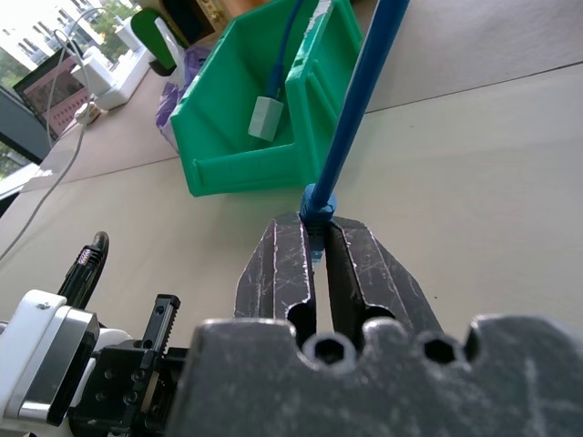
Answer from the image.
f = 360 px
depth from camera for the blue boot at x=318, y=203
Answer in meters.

0.089m

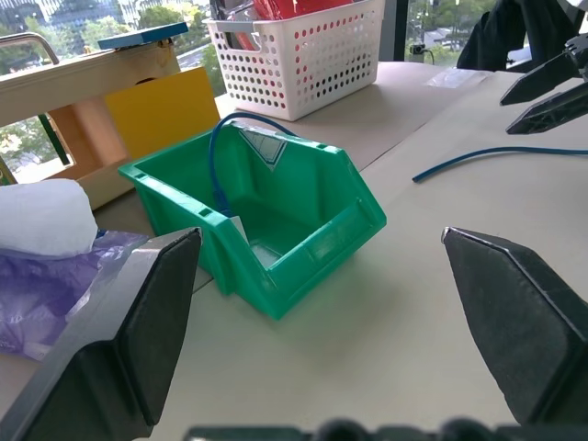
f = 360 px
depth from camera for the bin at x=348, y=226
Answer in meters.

0.247m

